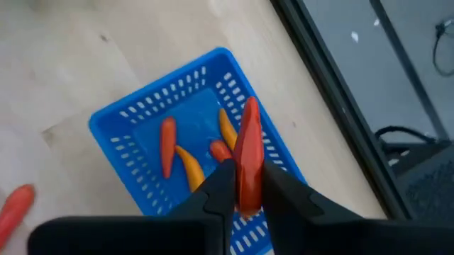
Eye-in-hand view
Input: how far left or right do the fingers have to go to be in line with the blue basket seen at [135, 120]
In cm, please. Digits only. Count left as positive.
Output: +8.9
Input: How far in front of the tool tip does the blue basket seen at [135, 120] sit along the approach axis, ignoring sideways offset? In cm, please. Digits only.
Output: 9.1
